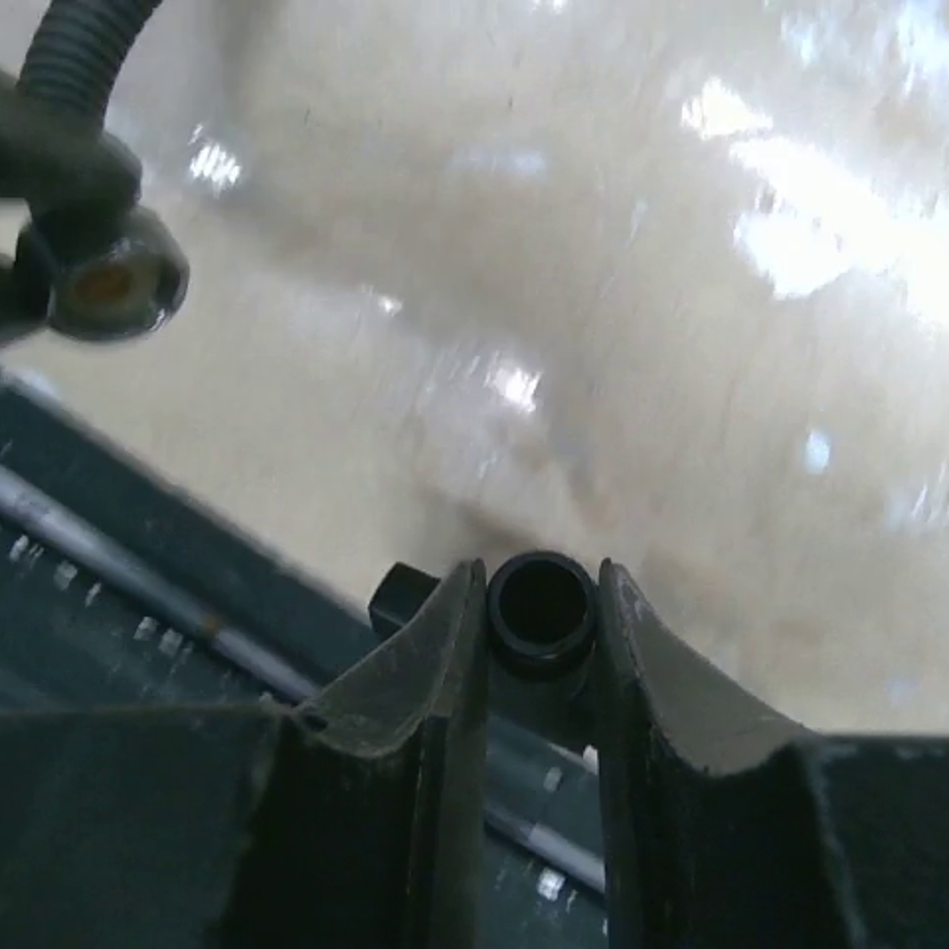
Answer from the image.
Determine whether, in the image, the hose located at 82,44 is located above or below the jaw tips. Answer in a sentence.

In the image, the hose located at 82,44 is above the jaw tips.

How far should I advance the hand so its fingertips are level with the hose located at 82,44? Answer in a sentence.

Measured along the approach axis, the fingertips are short of the hose located at 82,44 by 1.9 inches.

